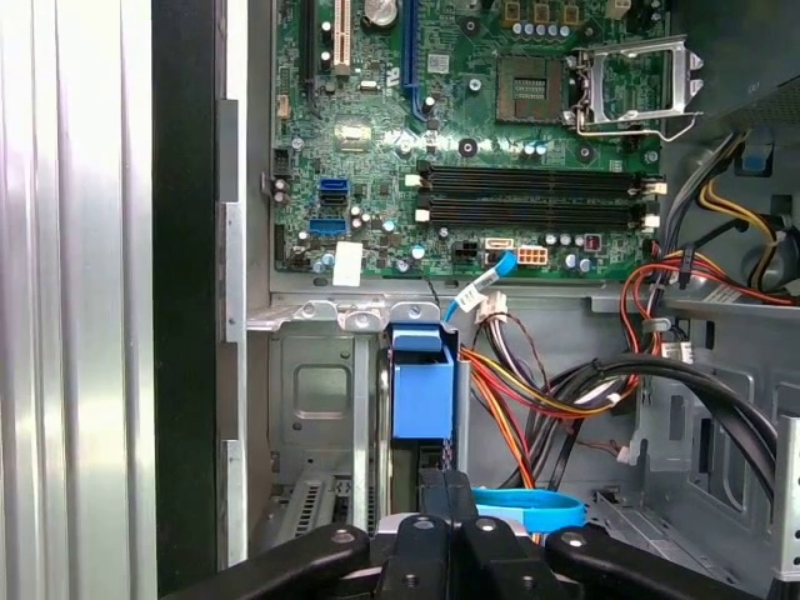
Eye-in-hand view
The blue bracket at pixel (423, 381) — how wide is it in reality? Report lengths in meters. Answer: 0.022 meters wide.
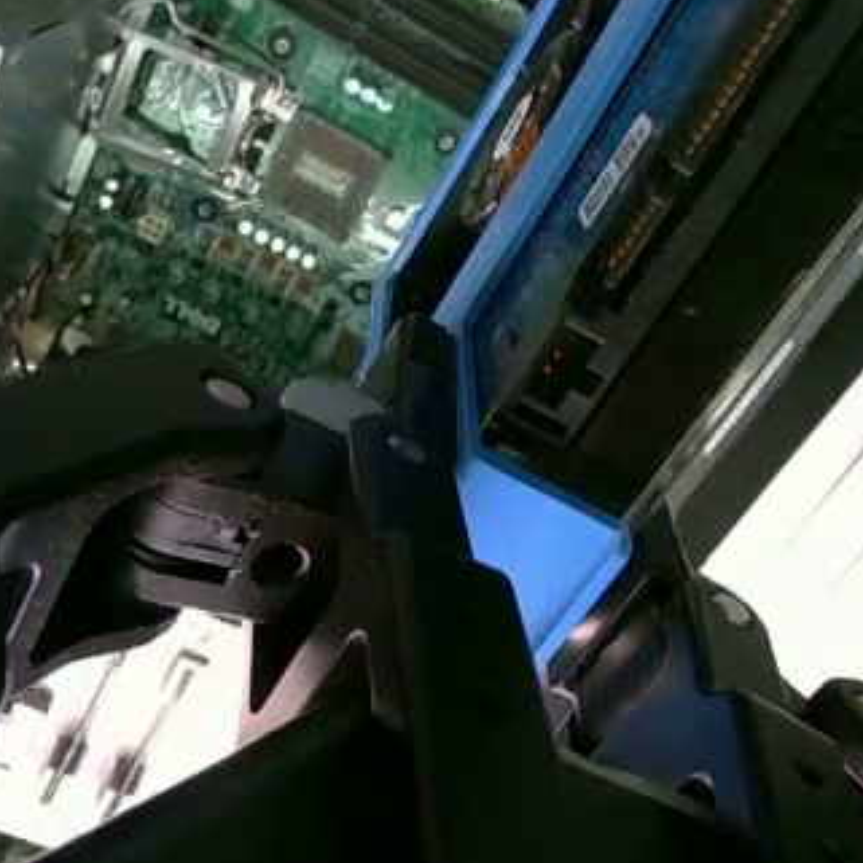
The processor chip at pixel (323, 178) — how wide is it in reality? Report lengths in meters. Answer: 0.041 meters wide.
